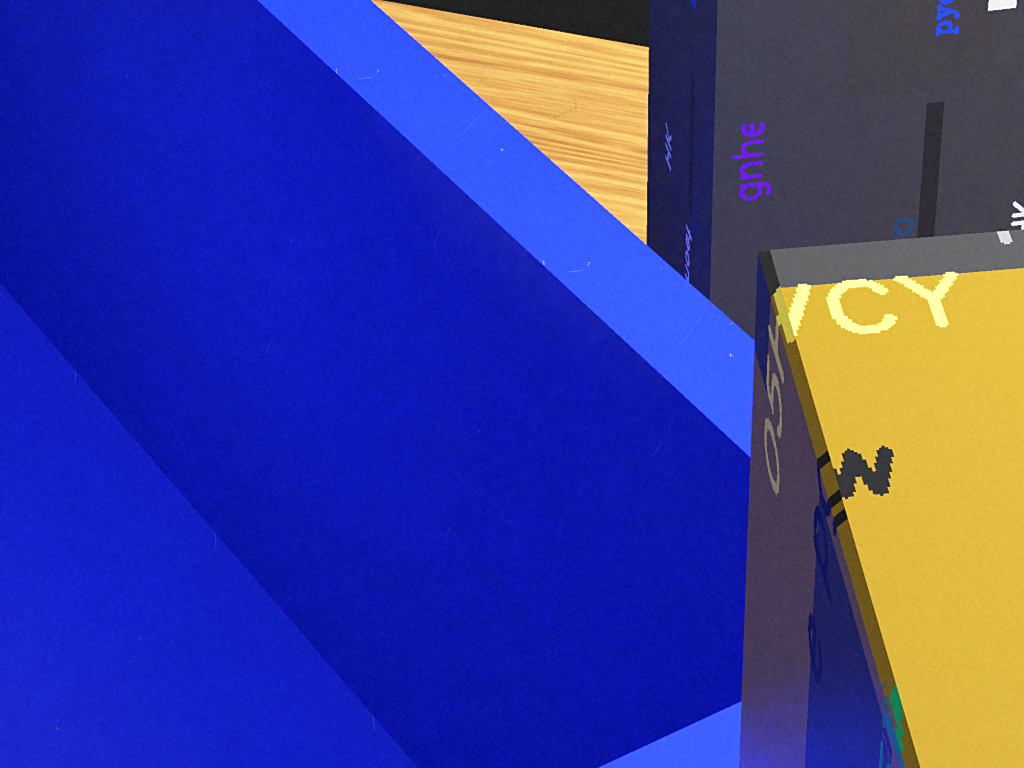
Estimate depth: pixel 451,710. About 50 cm
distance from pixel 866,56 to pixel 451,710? About 11 cm
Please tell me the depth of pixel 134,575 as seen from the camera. About 55 cm
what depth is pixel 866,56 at About 48 cm
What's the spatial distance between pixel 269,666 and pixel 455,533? About 7 cm
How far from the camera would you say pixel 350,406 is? About 49 cm
